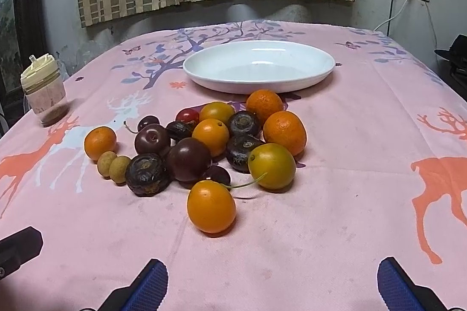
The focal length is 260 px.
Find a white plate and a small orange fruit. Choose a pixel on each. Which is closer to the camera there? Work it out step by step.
White plate: at (237, 67), depth: about 44.9 cm
Small orange fruit: at (284, 128), depth: about 23.6 cm
Depths: 23.6 < 44.9
Closer: small orange fruit
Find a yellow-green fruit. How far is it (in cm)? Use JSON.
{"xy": [118, 167], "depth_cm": 22.4}
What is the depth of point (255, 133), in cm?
27.1
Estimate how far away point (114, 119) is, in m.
0.332
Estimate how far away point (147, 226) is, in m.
0.195
